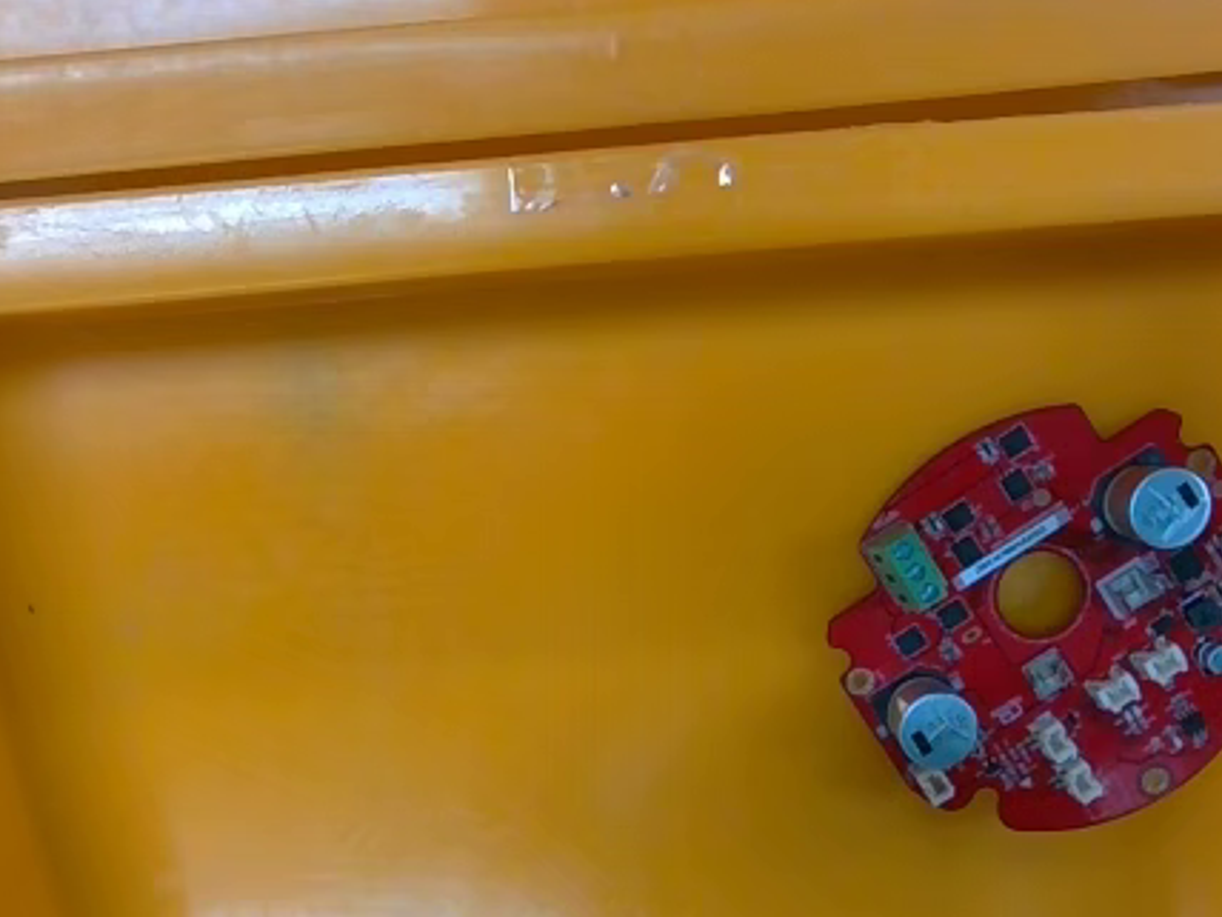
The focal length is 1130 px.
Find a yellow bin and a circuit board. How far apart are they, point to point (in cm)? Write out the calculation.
Yellow bin: at (443, 349), depth: about 22.4 cm
Circuit board: at (1154, 667), depth: about 23.3 cm
Offset across the image: about 16.0 cm
Depth offset = 23.3 - 22.4 = 0.9 cm
Total distance = sqrt(offset across the image^2 + depth offset^2) = sqrt(16.0^2 + 0.9^2) = 16.0 cm
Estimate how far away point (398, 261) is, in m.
0.158
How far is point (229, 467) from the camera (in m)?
0.229
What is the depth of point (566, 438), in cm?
23.1
